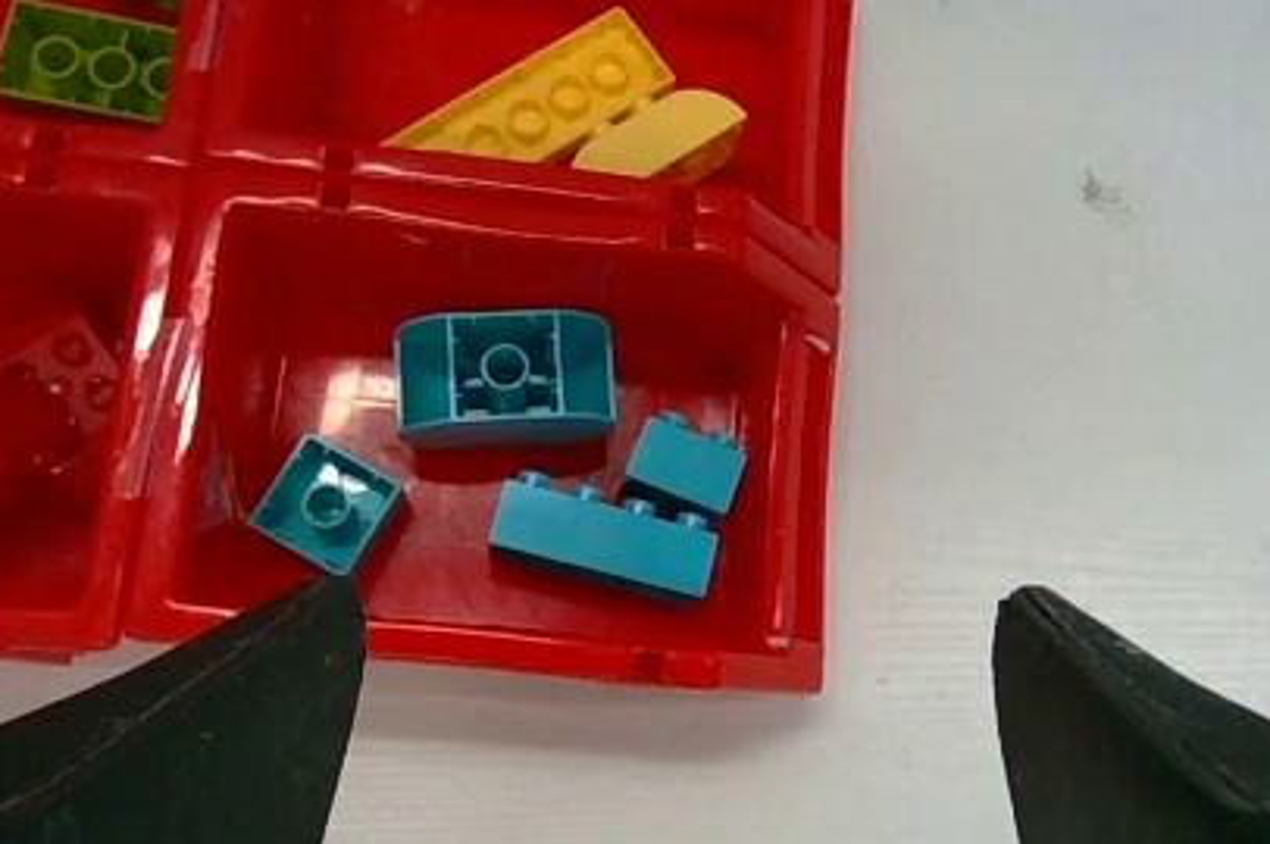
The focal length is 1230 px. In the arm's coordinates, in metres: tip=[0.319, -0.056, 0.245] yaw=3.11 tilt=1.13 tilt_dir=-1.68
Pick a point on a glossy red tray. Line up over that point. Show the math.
Glossy red tray: pixel (805, 298)
Spot straight below the gripper: (582, 690)
Offset right in the picture: about 0.062 m
Offset up in the picture: about 0.114 m
Picture right, in the arm's axes = (cos(yaw), sin(yaw)) = (cos(3.11), sin(3.11)) = (-1.000, 0.032)
Picture up, in the arm's axes = (-sin(yaw), cos(yaw)) = (-0.032, -1.000)
Move = offset right * picture right + offset up * picture up = 0.062 * (-1.000, 0.032) + 0.114 * (-0.032, -1.000) = (-0.066, -0.112) m
Goal = tip + move = (0.319, -0.056) + (-0.066, -0.112) = (0.253, -0.168) m
Length of the move = sqrt((-0.066)^2 + (-0.112)^2) = 0.130 m
Lined up already (within 0.02 m)? 0.130 >= 0.02, so no
